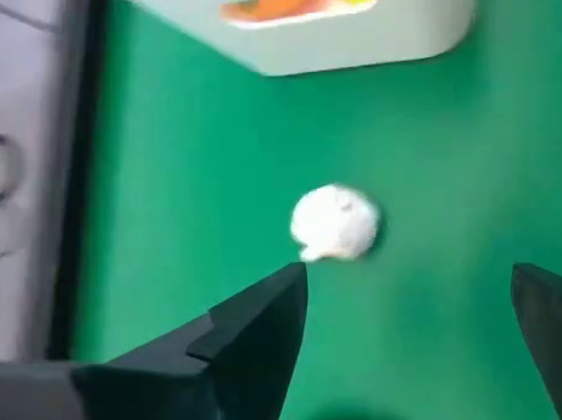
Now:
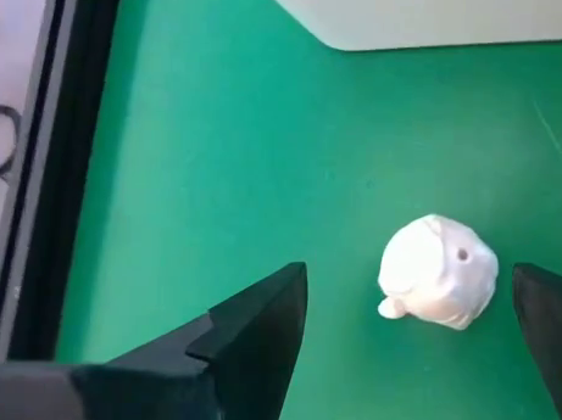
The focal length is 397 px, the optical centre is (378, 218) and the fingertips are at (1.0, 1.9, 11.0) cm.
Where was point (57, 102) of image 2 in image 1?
[62, 136]
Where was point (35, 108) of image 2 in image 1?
[45, 142]
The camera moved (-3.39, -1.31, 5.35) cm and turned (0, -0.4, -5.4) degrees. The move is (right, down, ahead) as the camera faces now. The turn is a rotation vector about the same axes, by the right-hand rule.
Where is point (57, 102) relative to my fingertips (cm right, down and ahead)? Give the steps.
Match in image 1: (62, 136)
Lens distortion: small, but the parallax is too slight for a reliable depth
Depth ~ 17.5 cm
Right of the camera ~ -14.4 cm
Down from the camera ~ -5.2 cm
Offset = (right, down, depth) - fingertips = (-14.4, -5.2, 17.5) - (1.0, 1.9, 11.0) = (-15.4, -7.1, 6.5) cm
Between the fingers? no
